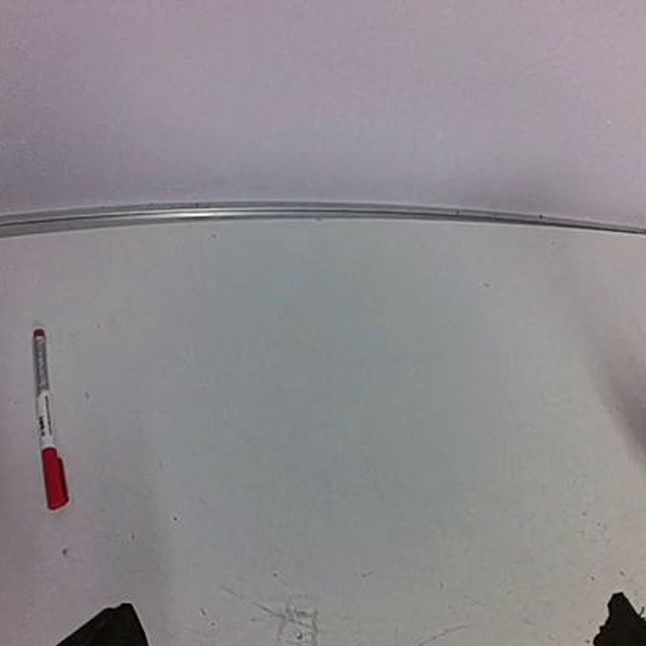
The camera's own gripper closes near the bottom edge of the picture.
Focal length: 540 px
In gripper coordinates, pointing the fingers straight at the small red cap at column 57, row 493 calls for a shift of 20.6 cm to the left and 11.7 cm down.
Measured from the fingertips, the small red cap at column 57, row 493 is 29.5 cm away.
